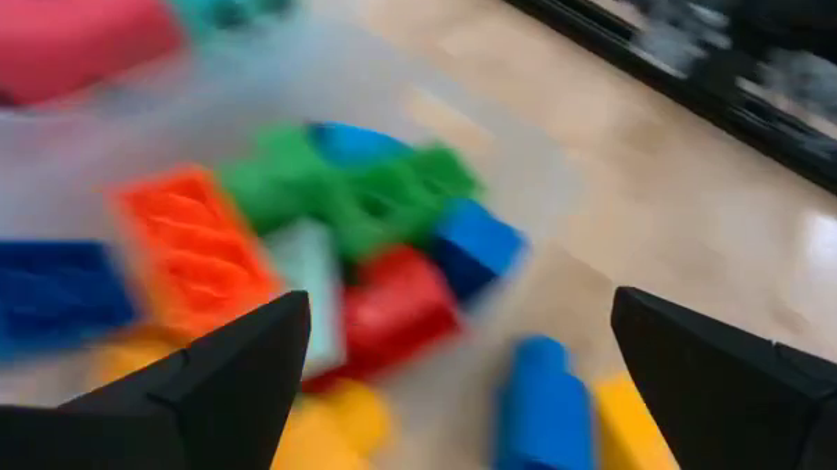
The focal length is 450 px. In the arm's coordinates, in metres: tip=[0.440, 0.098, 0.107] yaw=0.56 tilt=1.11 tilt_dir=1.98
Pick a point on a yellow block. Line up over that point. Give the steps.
Yellow block: at (636, 449)
Spot straight below the gripper: (385, 408)
Offset right in the picture ≈ 0.110 m
Offset up in the picture ≈ -0.004 m
Picture right, in the arm's axes = (cos(yaw), sin(yaw)) = (cos(0.56), sin(0.56)) = (0.847, 0.531)
Picture up, in the arm's axes = (-sin(yaw), cos(yaw)) = (-0.531, 0.847)
Move = offset right × picture right + offset up × picture up = 0.110 × (0.847, 0.531) + (-0.004) × (-0.531, 0.847) = (0.095, 0.055) m
New position = tip + move = (0.440, 0.098) + (0.095, 0.055) = (0.535, 0.153) m
Length of the move = √(0.095² + 0.055²) = 0.110 m
Lined up already (within 0.02 m)? 0.110 ≥ 0.02, so no
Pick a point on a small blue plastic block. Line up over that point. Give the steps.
Small blue plastic block: at (543, 426)
Spot straight below the gripper: (385, 408)
Offset right in the picture ≈ 0.068 m
Offset up in the picture ≈ 0.002 m
Picture right, in the arm's axes = (cos(yaw), sin(yaw)) = (cos(0.56), sin(0.56)) = (0.847, 0.531)
Picture up, in the arm's axes = (-sin(yaw), cos(yaw)) = (-0.531, 0.847)
Move = offset right × picture right + offset up × picture up = 0.068 × (0.847, 0.531) + 0.002 × (-0.531, 0.847) = (0.057, 0.038) m
New position = tip + move = (0.440, 0.098) + (0.057, 0.038) = (0.497, 0.136) m
Length of the move = √(0.057² + 0.038²) = 0.069 m
Lined up already (within 0.02 m)? 0.069 ≥ 0.02, so no
